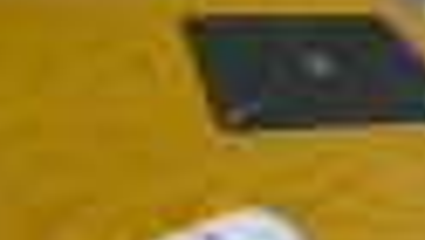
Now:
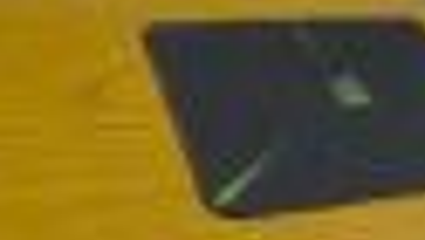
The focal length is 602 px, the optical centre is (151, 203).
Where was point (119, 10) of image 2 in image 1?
[162, 4]
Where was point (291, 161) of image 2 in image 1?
[272, 102]
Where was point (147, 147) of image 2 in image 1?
[181, 91]
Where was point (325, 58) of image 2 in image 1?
[306, 41]
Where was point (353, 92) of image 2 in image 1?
[321, 64]
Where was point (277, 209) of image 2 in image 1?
[264, 127]
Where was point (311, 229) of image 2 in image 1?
[281, 140]
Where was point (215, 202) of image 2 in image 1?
[222, 122]
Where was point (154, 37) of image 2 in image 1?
[187, 23]
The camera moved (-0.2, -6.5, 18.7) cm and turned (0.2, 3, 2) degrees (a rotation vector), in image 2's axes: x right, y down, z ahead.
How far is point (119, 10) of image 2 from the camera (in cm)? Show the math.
Match in image 1: (162, 4)
Lens distortion: too large to triangulate
Estimated depth ≈ 45.7 cm
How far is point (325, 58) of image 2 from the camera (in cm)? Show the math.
Match in image 1: (306, 41)
Lens distortion: too large to triangulate
Estimated depth ≈ 40.7 cm
